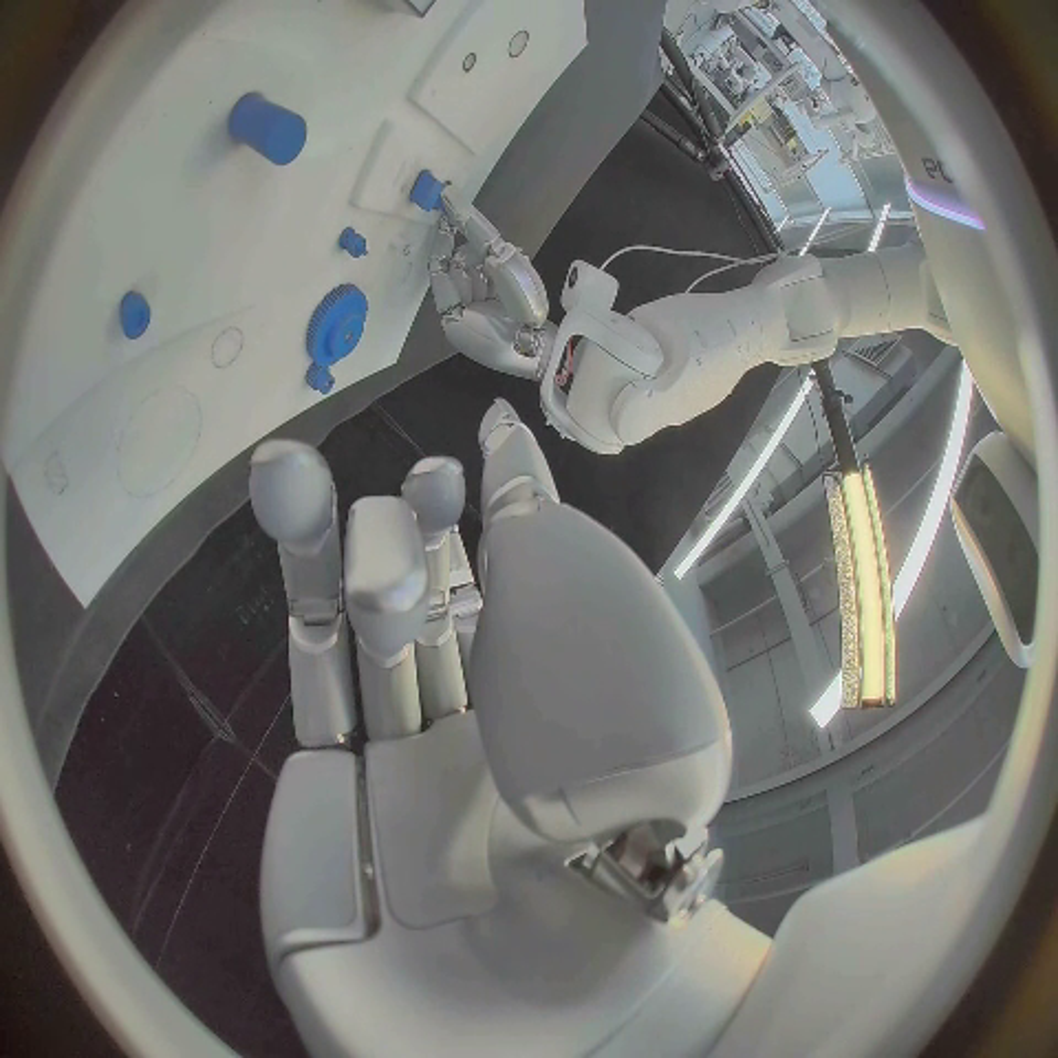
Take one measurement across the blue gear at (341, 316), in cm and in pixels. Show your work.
Actual size ≈ 5.7 cm
Edges: (318, 362), (356, 287)
Size in pixels = √((356 − 318)² + (362 − 287)²) = 84 px
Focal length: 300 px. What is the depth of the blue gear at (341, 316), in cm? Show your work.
Depth = focal length × actual size ÷ size in pixels = 300 × 5.7 ÷ 84 = 20.4 cm
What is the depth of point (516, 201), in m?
0.33
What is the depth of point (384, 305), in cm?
26.0
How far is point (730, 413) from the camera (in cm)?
89.6
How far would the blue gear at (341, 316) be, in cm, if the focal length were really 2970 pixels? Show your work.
Depth = focal length × actual size ÷ size in pixels = 2970 × 5.7 ÷ 84 = 201.5 cm
